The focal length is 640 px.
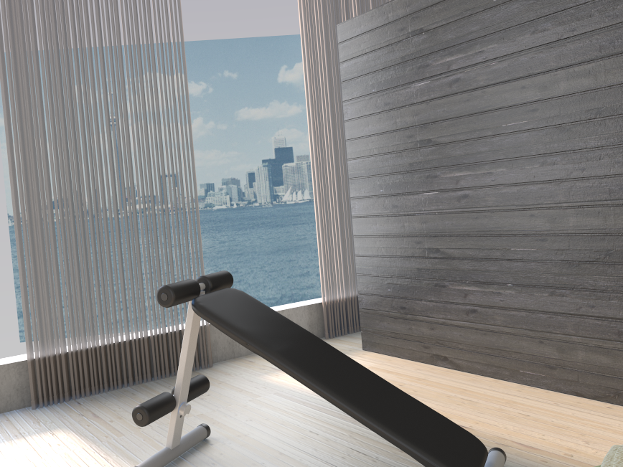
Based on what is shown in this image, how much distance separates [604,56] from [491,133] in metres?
0.66

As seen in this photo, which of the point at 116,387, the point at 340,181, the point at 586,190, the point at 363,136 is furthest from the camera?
the point at 340,181

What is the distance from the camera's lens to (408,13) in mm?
3627

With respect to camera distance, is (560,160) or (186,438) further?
(560,160)

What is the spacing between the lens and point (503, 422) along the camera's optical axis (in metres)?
2.75

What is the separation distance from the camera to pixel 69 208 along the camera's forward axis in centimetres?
357

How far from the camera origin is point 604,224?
2.82 metres

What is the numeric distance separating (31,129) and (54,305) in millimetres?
984

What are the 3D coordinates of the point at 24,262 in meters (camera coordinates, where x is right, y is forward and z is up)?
(-1.58, 3.46, -0.16)

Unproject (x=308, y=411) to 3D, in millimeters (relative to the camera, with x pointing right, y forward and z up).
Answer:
(-13, 3084, -859)

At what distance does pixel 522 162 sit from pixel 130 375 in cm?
250

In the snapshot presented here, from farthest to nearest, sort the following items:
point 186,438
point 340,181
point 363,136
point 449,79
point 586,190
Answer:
1. point 340,181
2. point 363,136
3. point 449,79
4. point 586,190
5. point 186,438

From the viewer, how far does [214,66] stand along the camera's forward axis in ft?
107

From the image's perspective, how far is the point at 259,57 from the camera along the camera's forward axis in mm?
32927

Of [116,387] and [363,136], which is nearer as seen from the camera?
[116,387]

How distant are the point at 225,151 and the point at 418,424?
31.5m

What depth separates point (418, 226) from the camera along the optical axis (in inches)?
146

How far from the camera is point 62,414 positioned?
3329 millimetres

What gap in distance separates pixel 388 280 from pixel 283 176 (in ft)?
97.0

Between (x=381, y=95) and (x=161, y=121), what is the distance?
30.2 metres

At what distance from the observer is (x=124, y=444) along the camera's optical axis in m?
2.82

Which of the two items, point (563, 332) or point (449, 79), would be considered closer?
point (563, 332)

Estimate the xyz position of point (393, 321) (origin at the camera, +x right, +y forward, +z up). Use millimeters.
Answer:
(509, 3970, -543)
